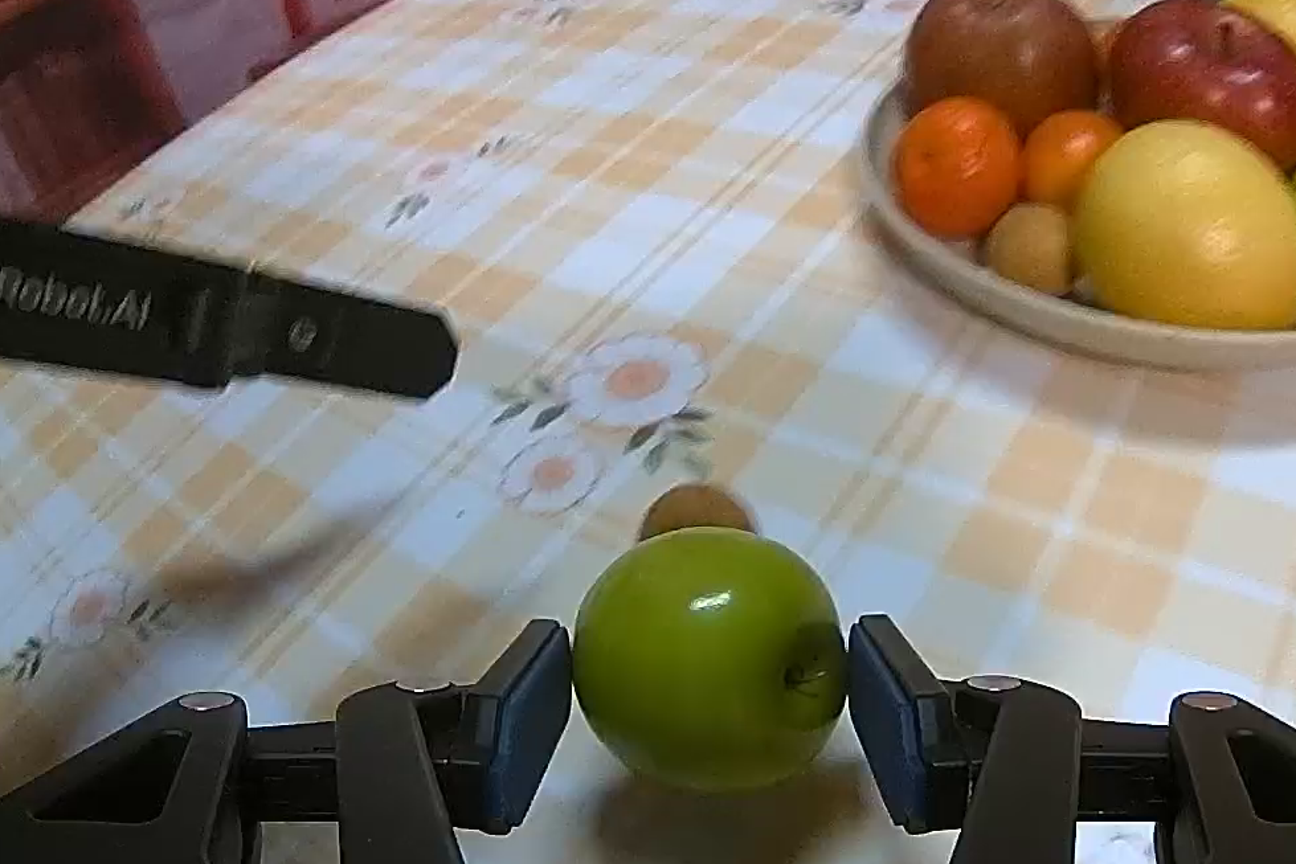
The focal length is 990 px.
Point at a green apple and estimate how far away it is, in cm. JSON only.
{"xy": [706, 643], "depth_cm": 12.8}
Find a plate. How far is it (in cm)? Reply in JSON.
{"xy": [1074, 327], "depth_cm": 22.4}
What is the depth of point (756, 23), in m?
0.45
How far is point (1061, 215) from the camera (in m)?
0.25
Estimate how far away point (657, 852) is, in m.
0.17
